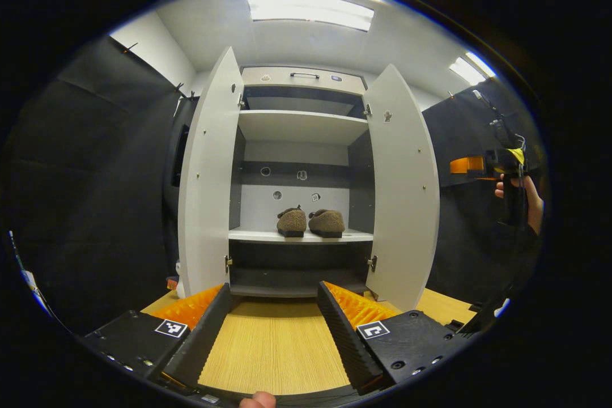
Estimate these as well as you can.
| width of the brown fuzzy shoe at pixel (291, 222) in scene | 8.1cm |
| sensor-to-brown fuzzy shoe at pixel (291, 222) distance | 48.1cm |
